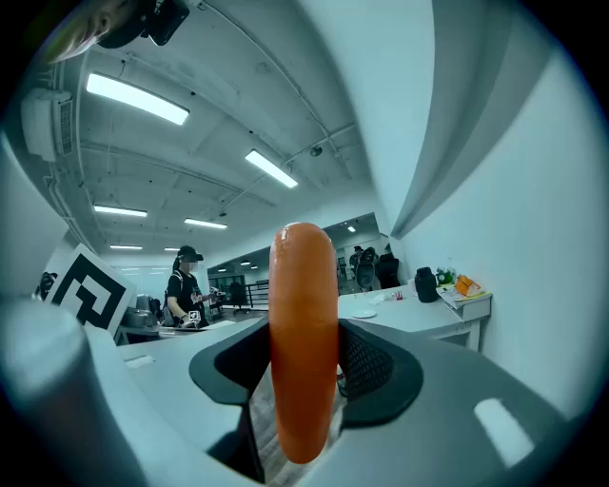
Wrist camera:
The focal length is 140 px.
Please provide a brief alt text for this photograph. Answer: A wide-angle view shows a gripper with dark fingers in a brightly lit indoor workspace.
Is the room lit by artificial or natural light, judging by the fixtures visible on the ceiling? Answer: Artificial
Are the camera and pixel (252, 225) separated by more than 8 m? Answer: No.
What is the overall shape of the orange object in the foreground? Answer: Elongated with rounded ends
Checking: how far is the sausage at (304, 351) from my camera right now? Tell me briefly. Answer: The distance between the lens and the sausage at (304, 351) is 0.07 m.
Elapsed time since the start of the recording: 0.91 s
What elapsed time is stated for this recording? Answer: The stated elapsed time is 0.91 seconds.
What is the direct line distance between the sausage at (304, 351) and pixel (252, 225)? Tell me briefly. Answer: The real-world distance between the sausage at (304, 351) and pixel (252, 225) is approximately 5.16 m.
